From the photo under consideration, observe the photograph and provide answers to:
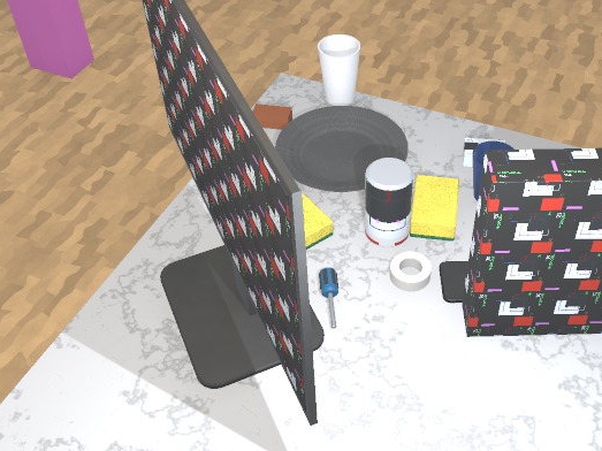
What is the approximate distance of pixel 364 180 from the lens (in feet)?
3.947

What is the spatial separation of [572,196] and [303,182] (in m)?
0.476

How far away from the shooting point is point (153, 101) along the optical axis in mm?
2692

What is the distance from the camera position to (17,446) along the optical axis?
93.2cm

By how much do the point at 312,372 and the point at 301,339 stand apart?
0.155ft

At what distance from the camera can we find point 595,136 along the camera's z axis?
245.7 centimetres

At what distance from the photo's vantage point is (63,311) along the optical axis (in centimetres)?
207.5

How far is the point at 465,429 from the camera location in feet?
2.982

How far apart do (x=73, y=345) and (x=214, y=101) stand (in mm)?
454

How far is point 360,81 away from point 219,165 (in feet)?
6.499

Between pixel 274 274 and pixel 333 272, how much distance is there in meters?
0.348

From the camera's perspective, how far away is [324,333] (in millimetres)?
1007

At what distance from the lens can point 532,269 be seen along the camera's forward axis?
89.9cm

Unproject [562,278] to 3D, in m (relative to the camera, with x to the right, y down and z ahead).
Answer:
(0.315, 0.065, 0.911)

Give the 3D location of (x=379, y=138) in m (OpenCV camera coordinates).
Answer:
(0.130, -0.145, 1.273)

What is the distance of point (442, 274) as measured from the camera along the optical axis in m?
1.063

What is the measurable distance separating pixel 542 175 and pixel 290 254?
329 mm

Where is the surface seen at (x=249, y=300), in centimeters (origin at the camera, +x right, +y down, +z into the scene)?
(-6.6, 9.7, 100.9)
